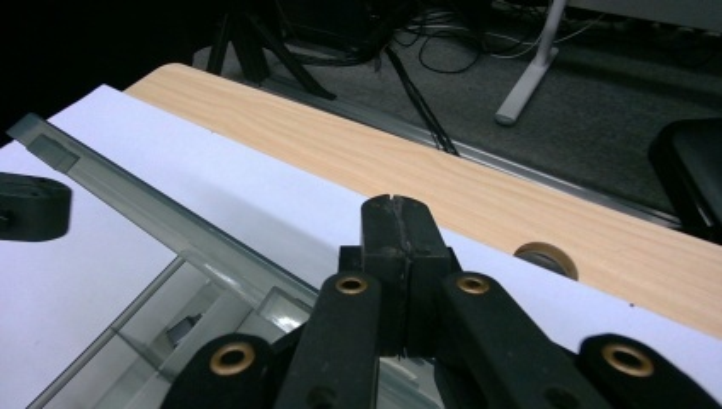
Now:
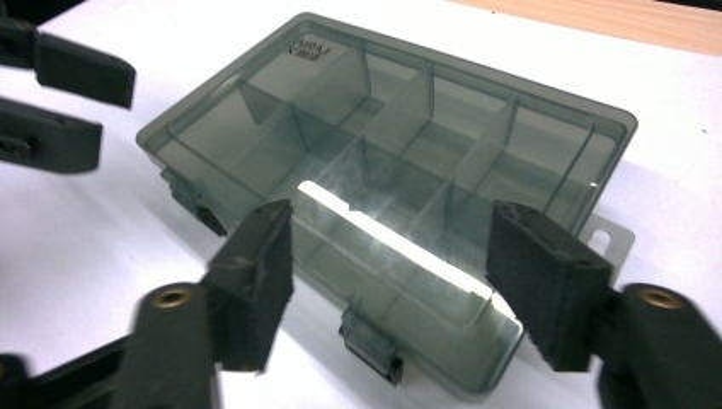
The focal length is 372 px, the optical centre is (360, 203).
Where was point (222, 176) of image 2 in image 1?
out of view
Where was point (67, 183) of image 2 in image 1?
out of view
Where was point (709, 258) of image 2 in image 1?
out of view
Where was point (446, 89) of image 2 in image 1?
hidden
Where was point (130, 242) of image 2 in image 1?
out of view
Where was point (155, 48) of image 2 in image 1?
hidden
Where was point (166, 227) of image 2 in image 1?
out of view
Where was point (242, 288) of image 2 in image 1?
on the gripper
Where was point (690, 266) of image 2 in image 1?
out of view
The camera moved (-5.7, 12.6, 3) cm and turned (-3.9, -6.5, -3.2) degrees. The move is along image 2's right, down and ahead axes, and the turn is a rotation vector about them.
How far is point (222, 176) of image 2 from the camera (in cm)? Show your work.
Same point in image 1: out of view, so can't triangulate
Estimated depth ≈ 17.9 cm
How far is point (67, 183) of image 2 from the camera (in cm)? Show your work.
Same point in image 1: out of view, so can't triangulate
Estimated depth ≈ 24.7 cm
